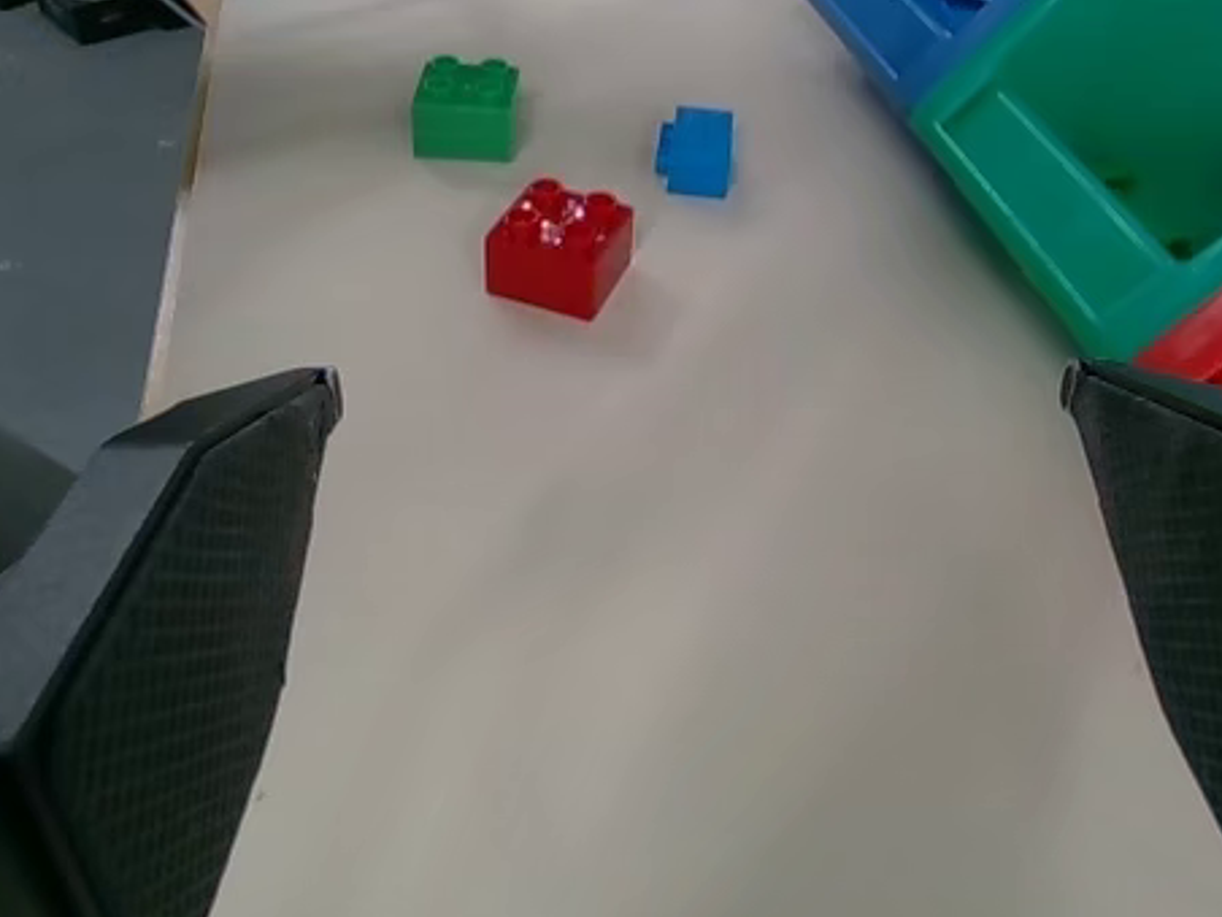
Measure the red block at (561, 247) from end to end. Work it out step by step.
Actual size: about 3.6 cm
Edges: (493, 228), (625, 265)
Size in the image = sqrt((625 - 493)^2 + (265 - 228)^2) = 137 px
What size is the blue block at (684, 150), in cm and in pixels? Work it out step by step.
Actual size: about 2.3 cm
Edges: (659, 148), (731, 155)
Size in the image = sqrt((731 - 659)^2 + (155 - 148)^2) = 72 px
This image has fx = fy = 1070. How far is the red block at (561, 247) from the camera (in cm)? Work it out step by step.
Distance = focal length * actual size / size in the image = 1070 * 3.6 / 137 = 28.1 cm
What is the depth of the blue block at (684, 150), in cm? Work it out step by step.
Distance = focal length * actual size / size in the image = 1070 * 2.3 / 72 = 34.2 cm
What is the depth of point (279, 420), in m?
0.086
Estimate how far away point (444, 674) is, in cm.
19.4
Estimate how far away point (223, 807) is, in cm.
7.3
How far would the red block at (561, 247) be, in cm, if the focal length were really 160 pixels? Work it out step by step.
Distance = focal length * actual size / size in the image = 160 * 3.6 / 137 = 4.2 cm
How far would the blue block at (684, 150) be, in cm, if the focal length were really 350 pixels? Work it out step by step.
Distance = focal length * actual size / size in the image = 350 * 2.3 / 72 = 11.2 cm
